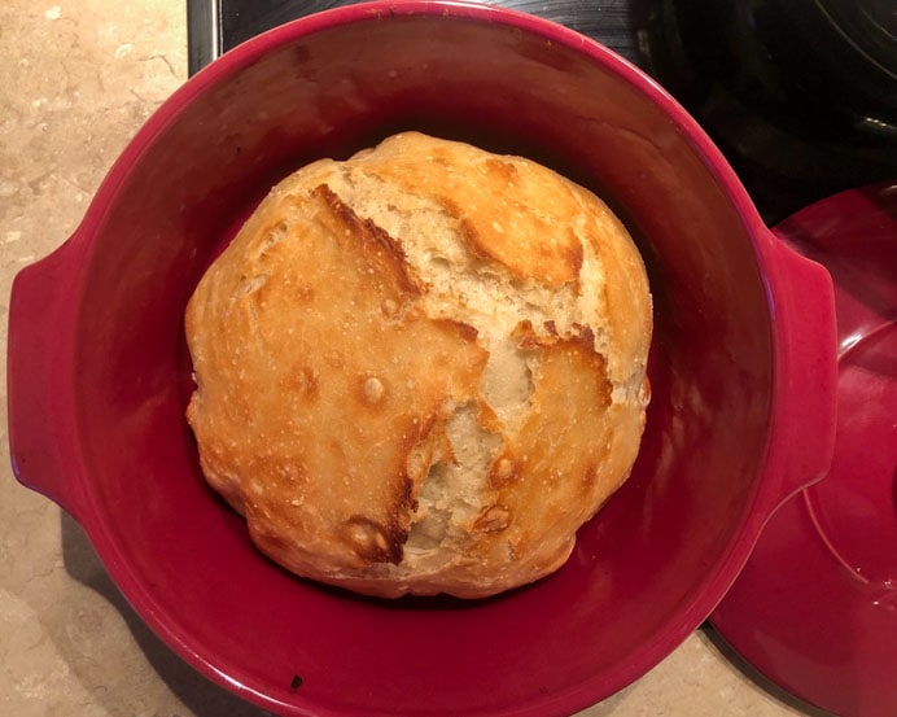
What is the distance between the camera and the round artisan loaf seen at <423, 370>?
Approx. 44.4 cm
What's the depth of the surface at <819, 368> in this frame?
Approx. 44.5 cm
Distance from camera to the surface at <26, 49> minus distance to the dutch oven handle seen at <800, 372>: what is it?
Approx. 11.4 cm
